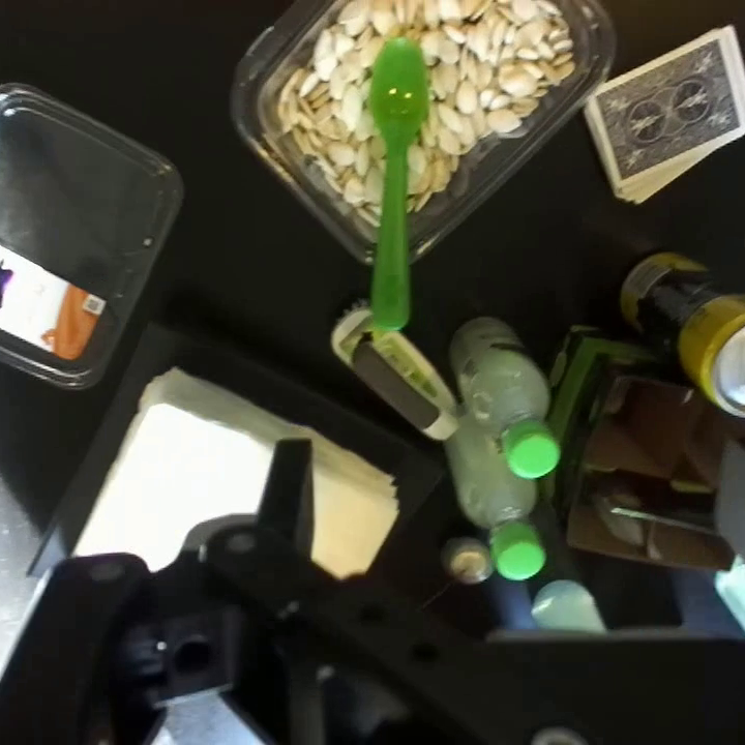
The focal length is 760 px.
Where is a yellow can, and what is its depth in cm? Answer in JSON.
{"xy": [739, 343], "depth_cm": 38.5}
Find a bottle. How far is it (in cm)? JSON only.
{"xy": [500, 379], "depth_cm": 43.5}
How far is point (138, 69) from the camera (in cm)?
45.8
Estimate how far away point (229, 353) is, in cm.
49.1
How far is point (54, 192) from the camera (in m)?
0.482
